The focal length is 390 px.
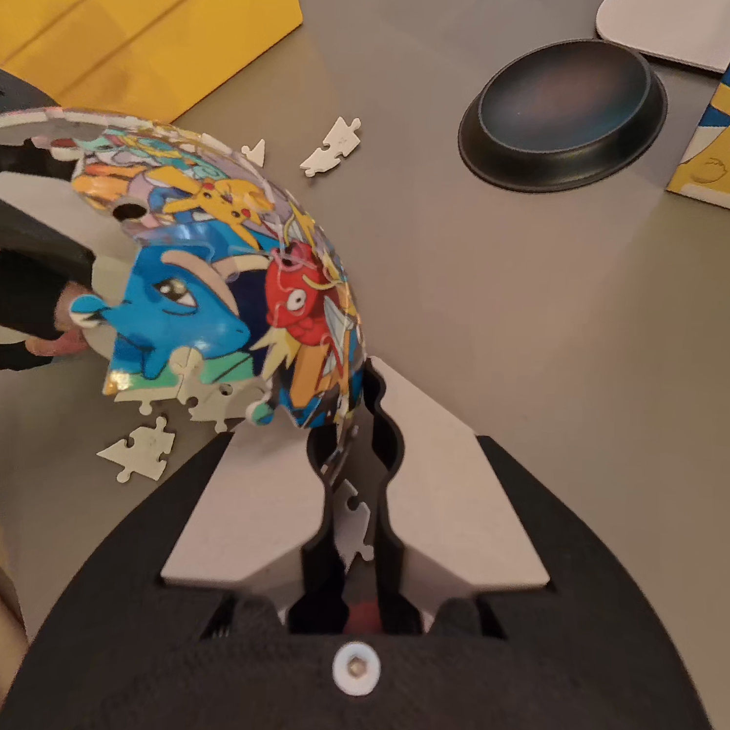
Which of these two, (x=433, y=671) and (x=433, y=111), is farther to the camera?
(x=433, y=111)

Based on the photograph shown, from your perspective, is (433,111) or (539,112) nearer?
(539,112)

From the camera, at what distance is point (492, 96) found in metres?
0.21

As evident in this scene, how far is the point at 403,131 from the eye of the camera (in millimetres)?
238

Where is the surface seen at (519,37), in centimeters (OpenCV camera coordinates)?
(8.7, -18.3, 24.2)

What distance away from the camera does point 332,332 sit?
0.09 metres

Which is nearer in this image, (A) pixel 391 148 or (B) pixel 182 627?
(B) pixel 182 627

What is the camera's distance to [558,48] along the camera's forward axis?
211 mm

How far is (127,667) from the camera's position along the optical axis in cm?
4.9

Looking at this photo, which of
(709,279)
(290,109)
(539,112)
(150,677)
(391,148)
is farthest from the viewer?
(290,109)

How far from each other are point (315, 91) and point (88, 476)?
27.5 centimetres

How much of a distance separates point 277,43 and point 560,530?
37.8 centimetres

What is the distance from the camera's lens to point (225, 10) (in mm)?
283

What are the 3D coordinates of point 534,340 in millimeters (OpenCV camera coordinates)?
(69, -9, 164)

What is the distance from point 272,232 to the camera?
0.09 meters

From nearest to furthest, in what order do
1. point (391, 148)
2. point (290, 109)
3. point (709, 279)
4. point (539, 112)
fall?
point (709, 279), point (539, 112), point (391, 148), point (290, 109)

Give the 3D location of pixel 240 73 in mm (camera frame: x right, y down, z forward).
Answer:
(-94, -216, 314)

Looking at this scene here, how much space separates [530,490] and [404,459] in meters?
0.03

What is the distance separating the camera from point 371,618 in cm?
13.5

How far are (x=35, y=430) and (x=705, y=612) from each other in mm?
311

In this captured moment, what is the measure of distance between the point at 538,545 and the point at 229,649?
53mm

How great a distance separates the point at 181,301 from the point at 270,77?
0.30 m

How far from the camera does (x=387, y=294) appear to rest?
19.3cm
